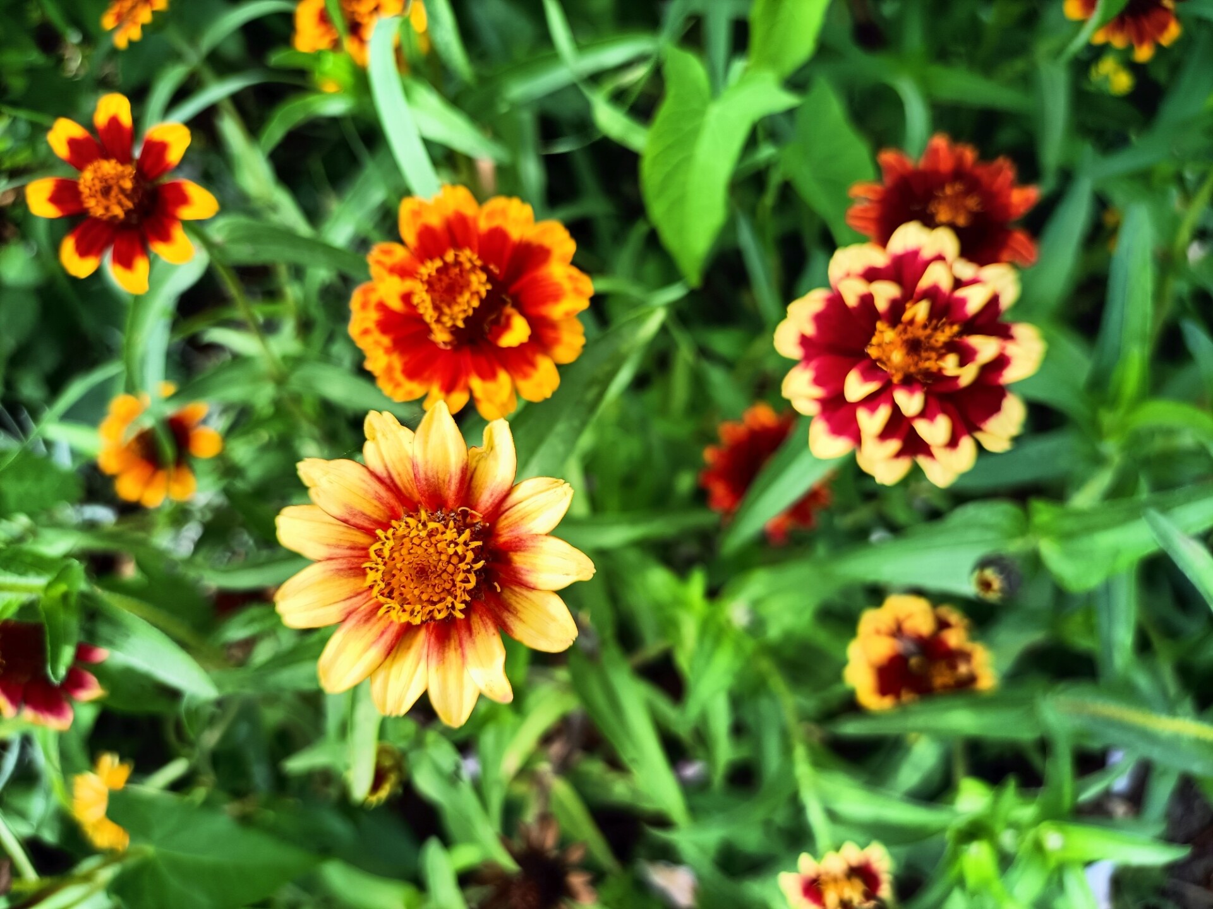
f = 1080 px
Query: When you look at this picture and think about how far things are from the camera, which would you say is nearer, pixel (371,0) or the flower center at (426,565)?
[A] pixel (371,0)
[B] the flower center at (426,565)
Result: [B] the flower center at (426,565)
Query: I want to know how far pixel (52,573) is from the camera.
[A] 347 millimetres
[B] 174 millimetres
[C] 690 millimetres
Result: [B] 174 millimetres
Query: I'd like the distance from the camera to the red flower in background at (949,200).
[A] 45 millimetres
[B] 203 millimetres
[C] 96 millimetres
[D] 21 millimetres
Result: [B] 203 millimetres
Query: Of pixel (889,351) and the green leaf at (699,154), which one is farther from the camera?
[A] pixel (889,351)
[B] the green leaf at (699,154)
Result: [B] the green leaf at (699,154)
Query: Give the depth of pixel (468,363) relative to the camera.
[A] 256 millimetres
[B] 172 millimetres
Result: [B] 172 millimetres
